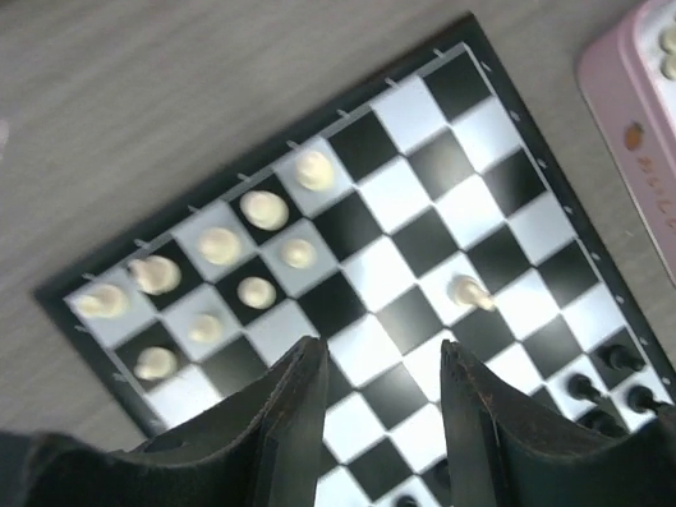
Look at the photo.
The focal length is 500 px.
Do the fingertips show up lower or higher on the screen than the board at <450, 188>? lower
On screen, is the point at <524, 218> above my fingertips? yes
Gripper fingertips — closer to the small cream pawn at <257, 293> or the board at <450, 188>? small cream pawn
